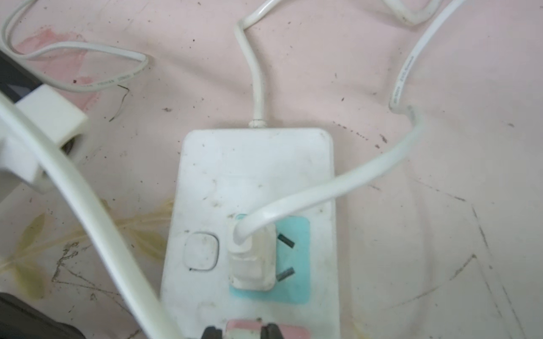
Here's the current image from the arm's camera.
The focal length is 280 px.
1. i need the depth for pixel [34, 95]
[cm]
9.9
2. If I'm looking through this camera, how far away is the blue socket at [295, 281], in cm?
12.6
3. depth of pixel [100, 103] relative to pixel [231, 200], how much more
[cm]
6.0
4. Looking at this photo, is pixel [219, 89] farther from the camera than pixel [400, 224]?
Yes
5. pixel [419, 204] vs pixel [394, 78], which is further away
pixel [394, 78]
